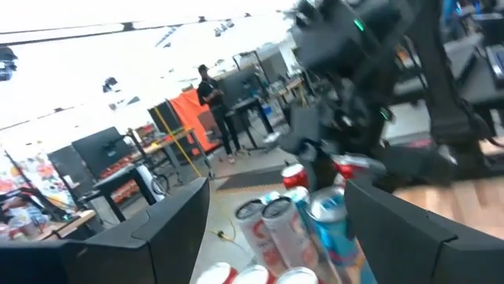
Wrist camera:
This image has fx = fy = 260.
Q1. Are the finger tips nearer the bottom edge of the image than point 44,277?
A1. No.

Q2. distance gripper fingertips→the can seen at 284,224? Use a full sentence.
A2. From the fingertips, the distance to the can seen at 284,224 comes to 29.4 centimeters.

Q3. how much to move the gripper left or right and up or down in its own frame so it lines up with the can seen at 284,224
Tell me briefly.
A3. You'd move 3.5 centimeters right and 18.9 centimeters down.

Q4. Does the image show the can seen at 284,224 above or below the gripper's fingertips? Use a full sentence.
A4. In the image, the can seen at 284,224 is below the gripper's fingertips.

